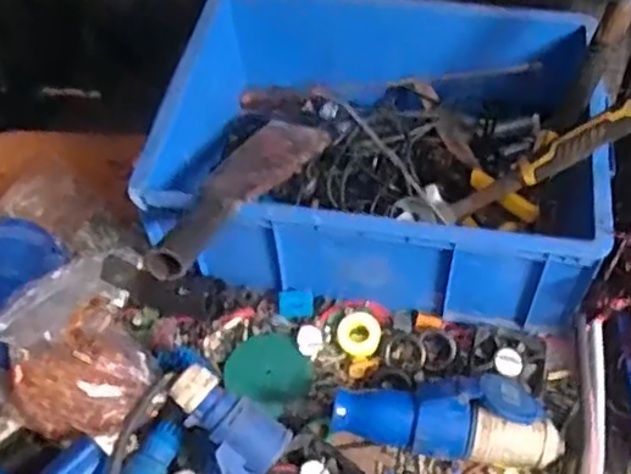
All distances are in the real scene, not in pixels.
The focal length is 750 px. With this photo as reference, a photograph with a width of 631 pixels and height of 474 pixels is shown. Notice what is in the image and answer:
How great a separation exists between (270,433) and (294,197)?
12.18 inches

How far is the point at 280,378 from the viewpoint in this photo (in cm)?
83.6

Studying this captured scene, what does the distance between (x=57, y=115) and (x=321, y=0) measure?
1233mm

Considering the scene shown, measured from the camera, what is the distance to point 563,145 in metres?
0.771

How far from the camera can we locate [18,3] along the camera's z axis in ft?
5.779

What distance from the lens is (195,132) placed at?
2.947 ft

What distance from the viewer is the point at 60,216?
988 millimetres

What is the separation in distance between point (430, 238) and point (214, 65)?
373 millimetres

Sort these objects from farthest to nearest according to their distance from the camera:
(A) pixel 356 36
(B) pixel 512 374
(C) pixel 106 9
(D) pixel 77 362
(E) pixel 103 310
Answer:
1. (C) pixel 106 9
2. (A) pixel 356 36
3. (E) pixel 103 310
4. (B) pixel 512 374
5. (D) pixel 77 362

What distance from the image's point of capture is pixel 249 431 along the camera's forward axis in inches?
27.89

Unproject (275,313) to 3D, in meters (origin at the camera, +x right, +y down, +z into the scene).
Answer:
(-0.045, 0.087, 0.864)

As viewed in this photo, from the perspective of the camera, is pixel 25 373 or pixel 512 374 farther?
pixel 512 374

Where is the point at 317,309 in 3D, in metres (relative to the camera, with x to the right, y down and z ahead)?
(0.004, 0.083, 0.861)

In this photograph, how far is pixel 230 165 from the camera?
2.686 feet

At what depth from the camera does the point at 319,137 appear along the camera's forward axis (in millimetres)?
928

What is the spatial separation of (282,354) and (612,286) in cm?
36.0

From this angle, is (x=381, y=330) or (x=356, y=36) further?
(x=356, y=36)

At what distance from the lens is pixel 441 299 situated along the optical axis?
0.839 meters

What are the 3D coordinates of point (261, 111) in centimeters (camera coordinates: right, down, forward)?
(-7.5, -17.7, 107.5)

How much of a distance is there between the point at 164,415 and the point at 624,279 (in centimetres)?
48.4

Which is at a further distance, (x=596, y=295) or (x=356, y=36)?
(x=356, y=36)

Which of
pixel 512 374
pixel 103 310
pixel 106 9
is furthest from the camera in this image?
pixel 106 9

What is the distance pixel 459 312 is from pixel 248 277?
245mm
